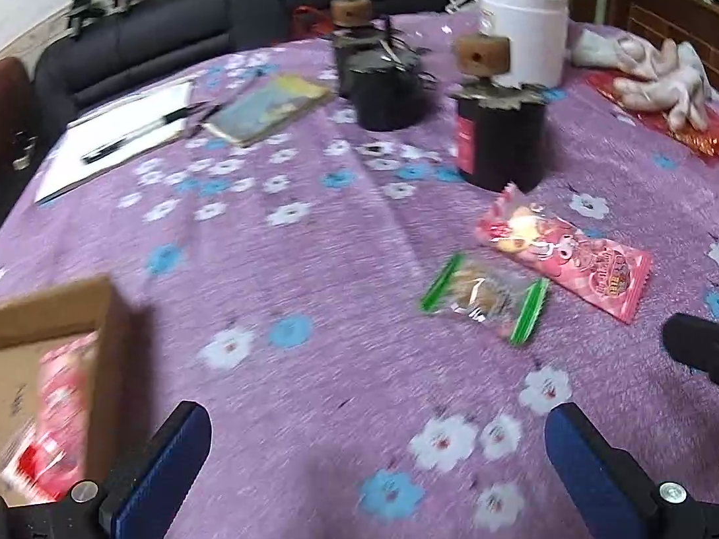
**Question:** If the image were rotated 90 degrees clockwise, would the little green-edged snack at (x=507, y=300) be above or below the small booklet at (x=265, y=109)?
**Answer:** Below

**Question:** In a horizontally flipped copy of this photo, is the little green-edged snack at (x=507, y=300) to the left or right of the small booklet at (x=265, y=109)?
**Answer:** Left

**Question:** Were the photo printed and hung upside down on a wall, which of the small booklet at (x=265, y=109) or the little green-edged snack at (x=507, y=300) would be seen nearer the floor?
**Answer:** The small booklet

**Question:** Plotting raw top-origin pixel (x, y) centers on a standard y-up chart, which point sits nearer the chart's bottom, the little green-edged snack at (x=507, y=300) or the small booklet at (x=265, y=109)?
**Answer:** The small booklet

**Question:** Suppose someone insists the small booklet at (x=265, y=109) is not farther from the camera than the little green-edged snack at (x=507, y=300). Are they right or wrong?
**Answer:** Wrong

